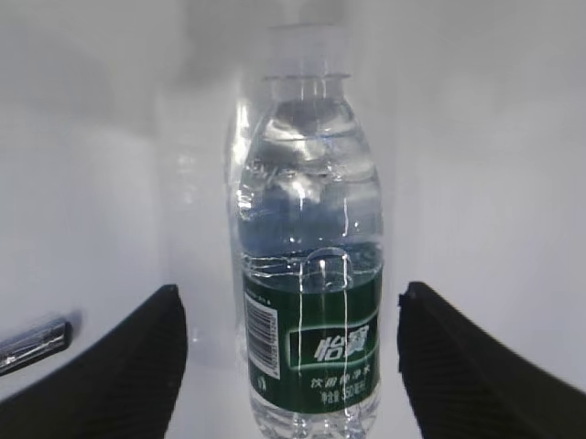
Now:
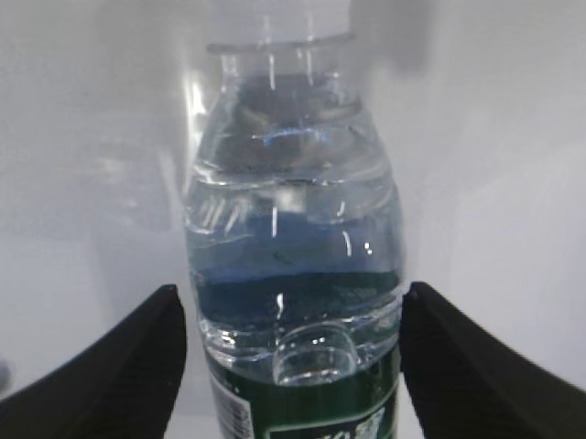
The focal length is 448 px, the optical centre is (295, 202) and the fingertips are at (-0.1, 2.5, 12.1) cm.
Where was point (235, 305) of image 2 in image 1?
[271, 240]
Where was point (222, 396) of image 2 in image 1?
[256, 311]
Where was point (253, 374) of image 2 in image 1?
[280, 286]
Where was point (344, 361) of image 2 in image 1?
[341, 279]
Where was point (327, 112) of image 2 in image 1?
[334, 124]
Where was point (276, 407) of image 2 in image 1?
[295, 311]
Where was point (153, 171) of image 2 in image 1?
[211, 165]
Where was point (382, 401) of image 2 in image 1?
[367, 319]
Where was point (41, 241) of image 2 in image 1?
[124, 210]
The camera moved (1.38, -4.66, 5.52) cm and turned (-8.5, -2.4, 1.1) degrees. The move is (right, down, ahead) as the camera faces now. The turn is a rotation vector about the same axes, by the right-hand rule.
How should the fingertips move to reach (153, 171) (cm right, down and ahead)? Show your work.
Same point in image 1: (211, 165)
Lens distortion: small
With the camera's turn undone = (211, 165) rotated by (8.5, 2.4, -1.1) degrees = (227, 99)
Parallax in x = 227 - 153 = 74 px
Pixels from centre = 227 - 295 = -68 px
Depth = (focal length * move right - pixels from centre * move ahead) / parallax = (448 * 1.38 - (-68) * 5.52) / 74 = (618.24 - (-375.36)) / 74 = 993.6 / 74 = 13.4 cm
Right of the camera = (x - centre x) * depth / focal length = (153 - 295) * 13.4 / 448 = -4.2 cm
Down from the camera = (y - centre y) * depth / focal length = (171 - 202) * 13.4 / 448 = -0.9 cm
Offset = (right, down, depth) - fingertips = (-4.2, -0.9, 13.4) - (-0.1, 2.5, 12.1) = (-4.1, -3.4, 1.3) cm
Between the fingers? no
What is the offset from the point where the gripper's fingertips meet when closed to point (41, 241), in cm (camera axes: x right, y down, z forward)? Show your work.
Same point in image 1: (124, 210)
Lens distortion: small
With the camera's turn undone = (124, 210) rotated by (8.5, 2.4, -1.1) degrees = (144, 147)
Parallax in x = 144 - 41 = 103 px
Pixels from centre = 144 - 295 = -151 px
Depth = (focal length * move right - pixels from centre * move ahead) / parallax = (448 * 1.38 - (-151) * 5.52) / 103 = (618.24 - (-833.52)) / 103 = 1451.76 / 103 = 14.1 cm
Right of the camera = (x - centre x) * depth / focal length = (41 - 295) * 14.1 / 448 = -8.0 cm
Down from the camera = (y - centre y) * depth / focal length = (241 - 202) * 14.1 / 448 = 1.2 cm
Offset = (right, down, depth) - fingertips = (-8.0, 1.2, 14.1) - (-0.1, 2.5, 12.1) = (-7.9, -1.3, 2.0) cm
Between the fingers? no
